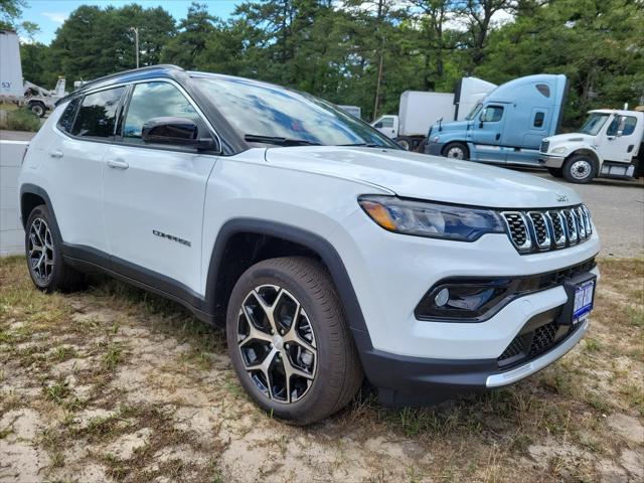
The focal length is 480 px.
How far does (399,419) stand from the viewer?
2246mm

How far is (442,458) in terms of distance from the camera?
201 cm

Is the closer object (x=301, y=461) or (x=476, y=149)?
(x=301, y=461)

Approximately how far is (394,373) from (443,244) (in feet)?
1.71

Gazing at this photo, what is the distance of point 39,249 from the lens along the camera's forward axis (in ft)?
12.2

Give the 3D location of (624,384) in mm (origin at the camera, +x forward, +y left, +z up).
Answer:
(2766, -1752, -831)

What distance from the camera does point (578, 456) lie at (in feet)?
6.91

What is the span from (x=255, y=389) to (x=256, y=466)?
1.31ft

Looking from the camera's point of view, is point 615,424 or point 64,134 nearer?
point 615,424

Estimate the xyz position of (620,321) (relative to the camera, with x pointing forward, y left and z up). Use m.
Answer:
(3.70, -2.31, -0.62)

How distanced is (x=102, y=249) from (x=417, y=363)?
225 centimetres

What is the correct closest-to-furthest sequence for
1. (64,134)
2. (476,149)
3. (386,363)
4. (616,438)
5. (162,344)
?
(386,363), (616,438), (162,344), (64,134), (476,149)

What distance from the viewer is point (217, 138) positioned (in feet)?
7.85

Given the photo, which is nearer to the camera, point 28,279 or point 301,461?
point 301,461

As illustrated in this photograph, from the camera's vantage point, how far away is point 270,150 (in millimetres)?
2270

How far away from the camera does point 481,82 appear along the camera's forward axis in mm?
20562

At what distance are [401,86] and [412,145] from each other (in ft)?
37.4

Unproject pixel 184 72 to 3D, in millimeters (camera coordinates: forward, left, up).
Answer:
(2803, 806, 989)

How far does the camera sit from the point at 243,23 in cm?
3944

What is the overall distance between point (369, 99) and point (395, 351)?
3454cm

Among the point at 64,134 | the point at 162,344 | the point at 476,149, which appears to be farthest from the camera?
the point at 476,149

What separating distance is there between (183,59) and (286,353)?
49234 millimetres

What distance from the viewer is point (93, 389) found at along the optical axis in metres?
2.38
